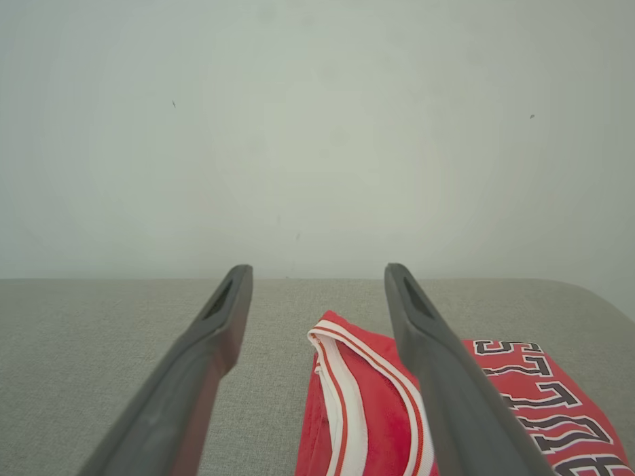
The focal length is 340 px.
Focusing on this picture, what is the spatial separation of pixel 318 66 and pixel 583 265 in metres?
0.57

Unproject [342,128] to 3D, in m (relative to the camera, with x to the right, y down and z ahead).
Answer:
(0.041, -0.175, 0.531)

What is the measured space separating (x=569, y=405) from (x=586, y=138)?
0.45 meters

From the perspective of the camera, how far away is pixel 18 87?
56.9 cm

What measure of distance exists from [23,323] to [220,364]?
18.50 inches

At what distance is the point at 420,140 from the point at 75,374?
530mm

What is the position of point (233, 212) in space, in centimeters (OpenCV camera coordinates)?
(-15.2, -4.6, 61.5)

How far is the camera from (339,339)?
0.28m

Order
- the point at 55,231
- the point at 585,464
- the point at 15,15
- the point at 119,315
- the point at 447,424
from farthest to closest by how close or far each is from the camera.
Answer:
the point at 55,231, the point at 15,15, the point at 119,315, the point at 585,464, the point at 447,424

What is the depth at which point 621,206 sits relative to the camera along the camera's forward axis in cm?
52.5

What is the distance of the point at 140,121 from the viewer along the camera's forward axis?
56.6cm

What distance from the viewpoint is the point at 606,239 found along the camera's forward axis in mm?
550

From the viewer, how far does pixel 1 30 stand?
1.751 feet

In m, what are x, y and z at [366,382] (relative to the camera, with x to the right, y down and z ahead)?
(0.038, 0.111, 0.254)

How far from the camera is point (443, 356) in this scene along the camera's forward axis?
0.07 m

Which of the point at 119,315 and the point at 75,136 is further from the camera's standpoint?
the point at 75,136

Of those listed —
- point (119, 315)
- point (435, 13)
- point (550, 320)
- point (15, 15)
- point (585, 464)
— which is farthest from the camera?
point (15, 15)

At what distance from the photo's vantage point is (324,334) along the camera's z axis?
28.5 cm

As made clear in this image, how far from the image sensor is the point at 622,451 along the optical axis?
19.8 cm

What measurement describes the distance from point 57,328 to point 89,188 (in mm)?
339

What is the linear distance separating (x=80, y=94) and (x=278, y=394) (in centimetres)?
59.4

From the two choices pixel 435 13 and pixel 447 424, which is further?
pixel 435 13

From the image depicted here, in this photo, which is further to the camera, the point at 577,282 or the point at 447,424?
the point at 577,282
